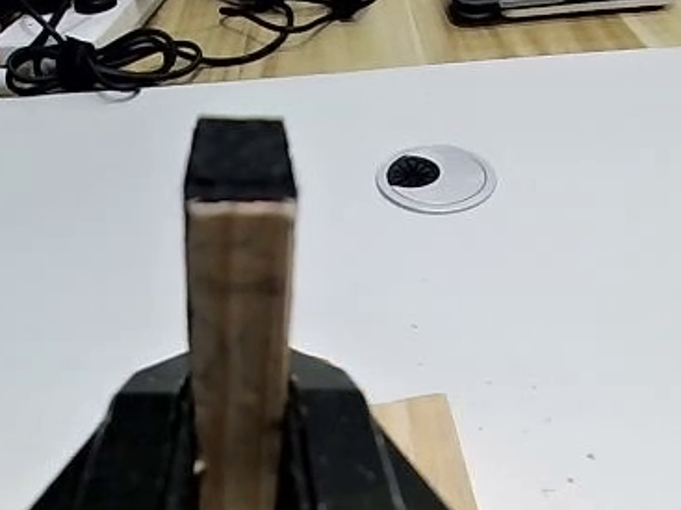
Measured in 3D, the distance from the thin wooden bar at x=240, y=279 to the surface at x=650, y=238 is 26.0 cm.
Measured in 3D, the distance from the surface at x=158, y=160 to the surface at x=154, y=444 is 29.5 cm.
Measured in 3D, the distance from the surface at x=626, y=357 to the surface at x=236, y=0 is 45.7 cm.
